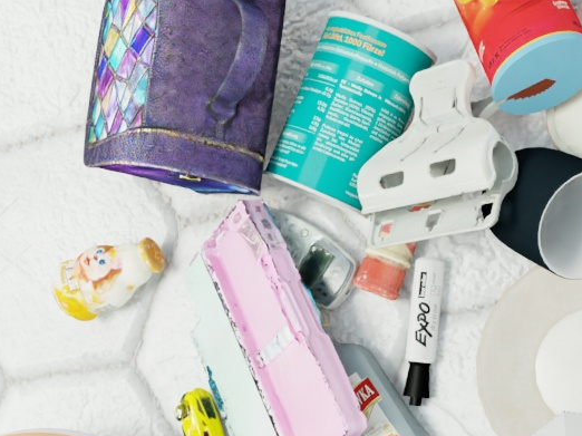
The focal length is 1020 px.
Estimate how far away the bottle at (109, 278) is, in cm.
98.3
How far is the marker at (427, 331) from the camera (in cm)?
87.2
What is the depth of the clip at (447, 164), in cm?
79.9
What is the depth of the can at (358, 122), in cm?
87.0
